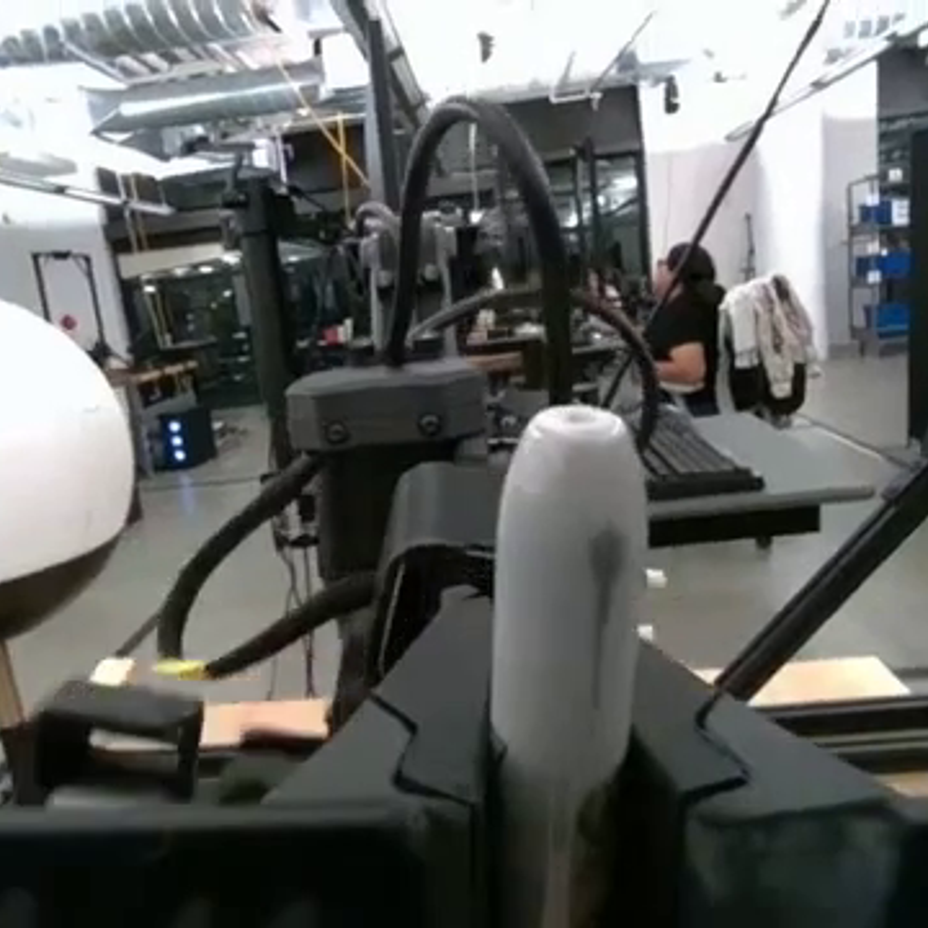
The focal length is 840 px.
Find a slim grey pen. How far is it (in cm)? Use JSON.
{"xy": [563, 594], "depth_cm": 6.6}
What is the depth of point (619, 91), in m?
5.117
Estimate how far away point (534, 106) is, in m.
5.170
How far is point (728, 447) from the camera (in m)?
1.307
